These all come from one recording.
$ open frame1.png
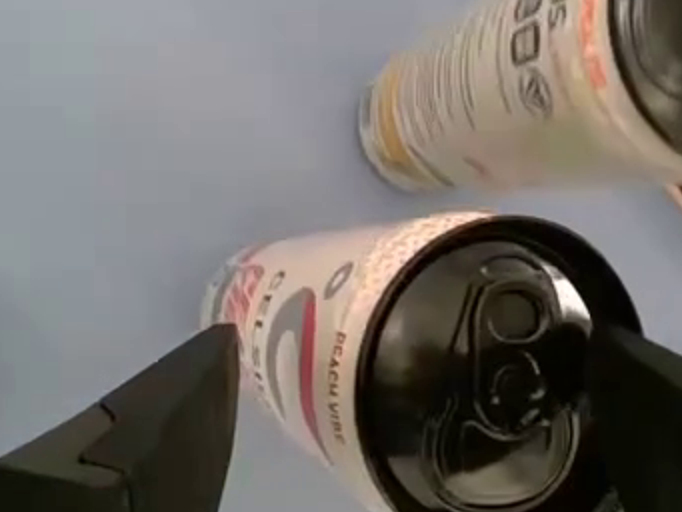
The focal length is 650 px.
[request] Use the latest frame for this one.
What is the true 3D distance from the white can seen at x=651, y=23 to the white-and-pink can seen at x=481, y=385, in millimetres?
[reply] roughly 70 mm
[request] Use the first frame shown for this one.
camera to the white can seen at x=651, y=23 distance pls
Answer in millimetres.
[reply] roughly 111 mm
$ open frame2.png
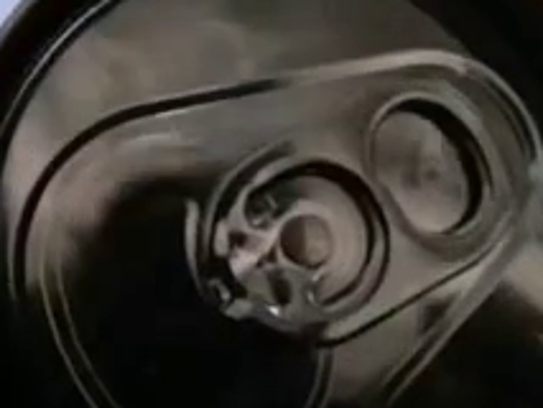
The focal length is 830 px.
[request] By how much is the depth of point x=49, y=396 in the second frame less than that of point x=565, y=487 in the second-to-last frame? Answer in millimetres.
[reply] 26 mm
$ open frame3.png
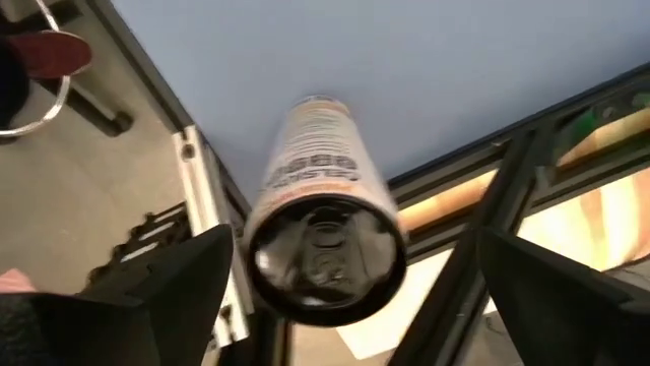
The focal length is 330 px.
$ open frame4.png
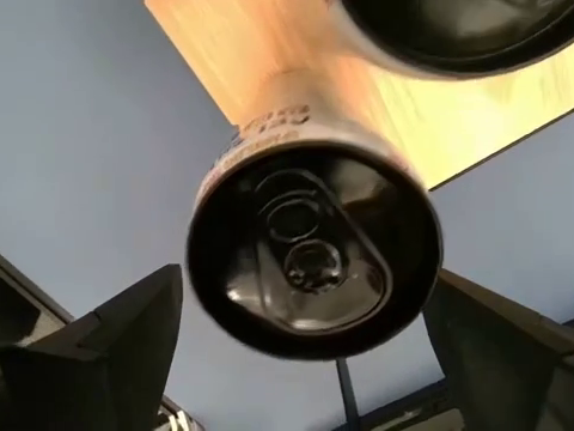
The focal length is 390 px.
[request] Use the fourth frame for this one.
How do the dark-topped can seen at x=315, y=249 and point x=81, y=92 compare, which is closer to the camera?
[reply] the dark-topped can seen at x=315, y=249
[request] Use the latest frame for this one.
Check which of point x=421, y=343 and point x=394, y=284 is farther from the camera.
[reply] point x=421, y=343
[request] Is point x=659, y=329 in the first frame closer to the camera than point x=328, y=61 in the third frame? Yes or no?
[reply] no
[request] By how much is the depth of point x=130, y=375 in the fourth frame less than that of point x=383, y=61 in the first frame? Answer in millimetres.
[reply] 162 mm
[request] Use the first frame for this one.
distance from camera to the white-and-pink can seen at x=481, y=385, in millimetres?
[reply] roughly 96 mm
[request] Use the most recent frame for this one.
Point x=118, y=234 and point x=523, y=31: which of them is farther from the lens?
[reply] point x=118, y=234
